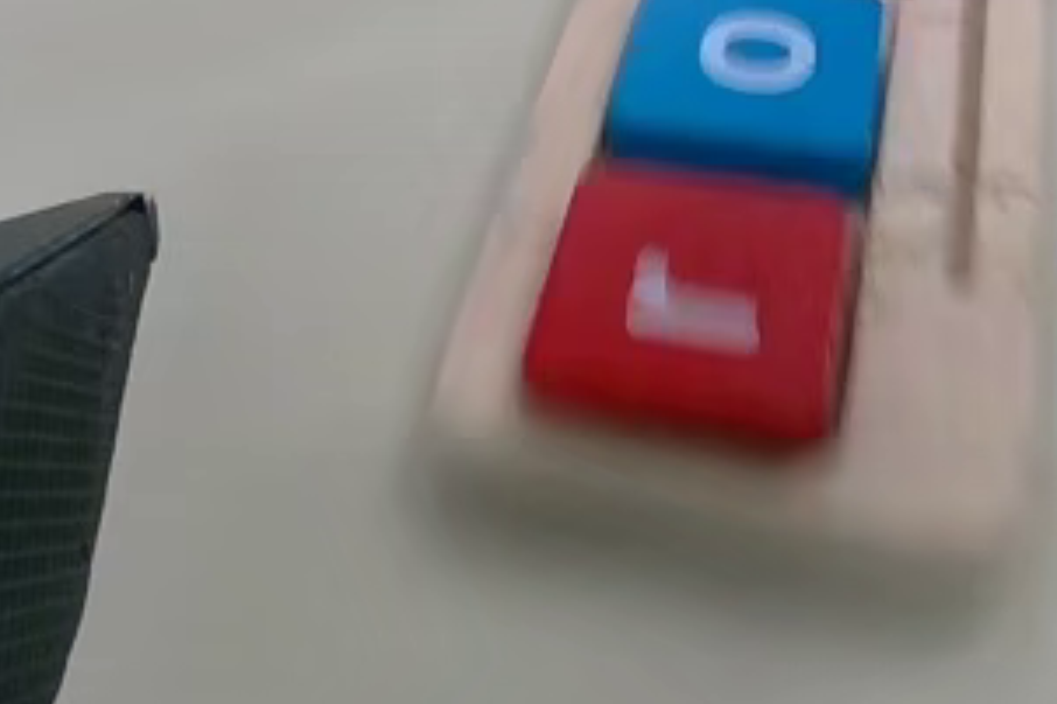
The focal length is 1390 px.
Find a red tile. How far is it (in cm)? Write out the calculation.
Location: (698, 288)
Endpoints: (546, 284), (843, 333)
Span in the image = sqrt((843 - 546)**2 + (333 - 284)**2) = 301 px
Real span ~ 2.8 cm
Distance from the camera = focal length * real span / span in the image = 1390 * 2.8 / 301 = 12.9 cm
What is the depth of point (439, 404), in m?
0.135
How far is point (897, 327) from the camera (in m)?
0.136
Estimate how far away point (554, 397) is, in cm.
12.8
